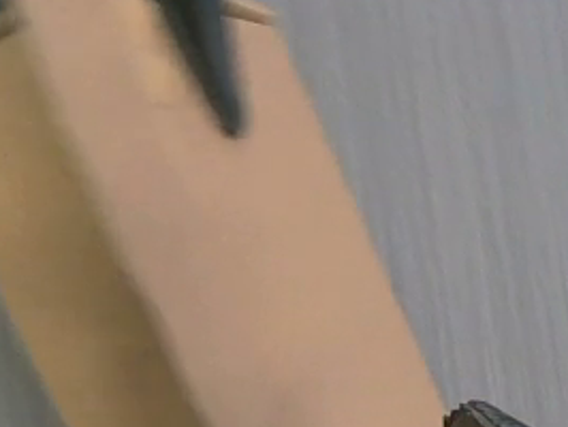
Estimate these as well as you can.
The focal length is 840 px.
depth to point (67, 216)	18.3 cm
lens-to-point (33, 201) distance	18.6 cm
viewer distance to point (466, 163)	51.2 cm
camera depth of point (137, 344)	18.2 cm
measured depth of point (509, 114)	53.8 cm
